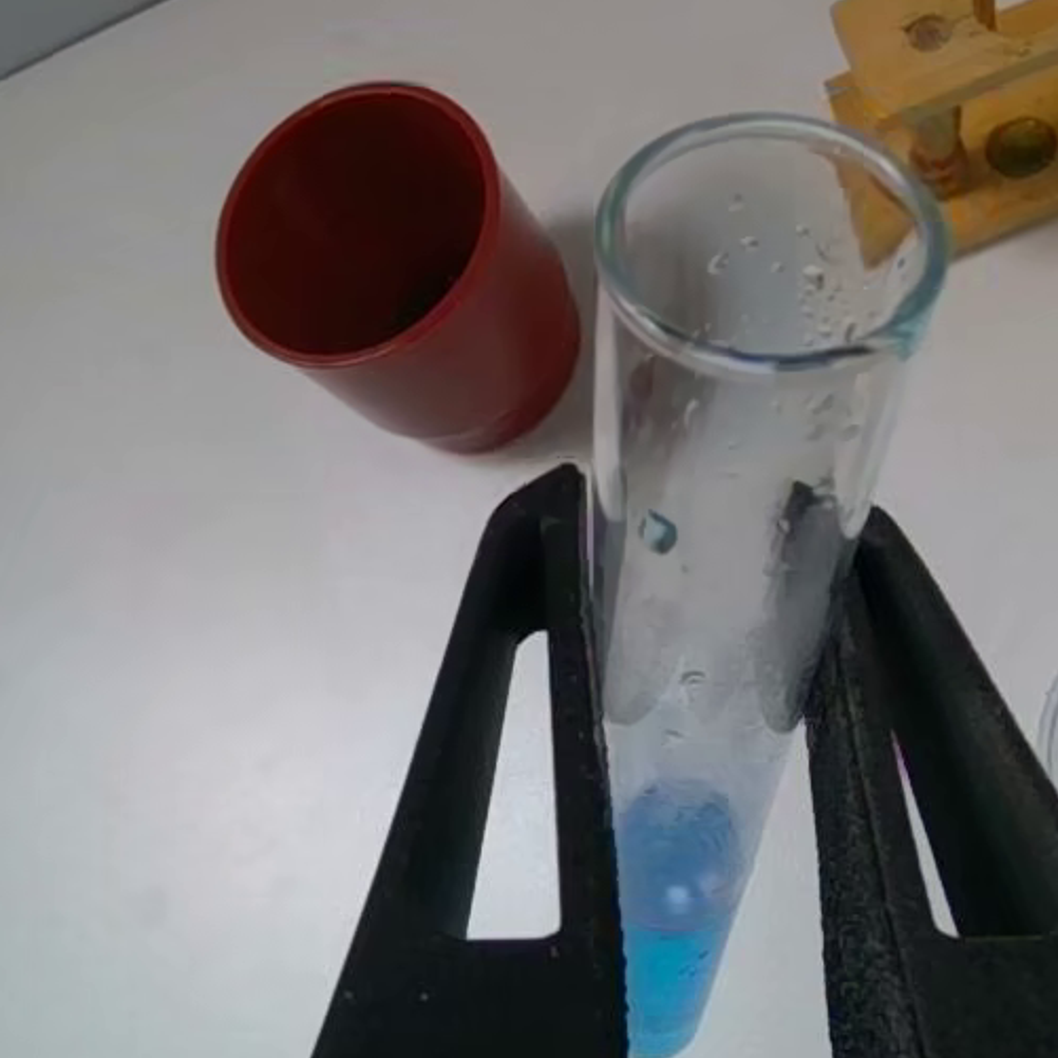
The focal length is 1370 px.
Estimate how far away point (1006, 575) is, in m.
0.373
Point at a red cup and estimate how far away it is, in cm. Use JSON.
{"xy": [391, 273], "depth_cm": 42.8}
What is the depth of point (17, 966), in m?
0.441
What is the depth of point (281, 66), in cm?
49.7
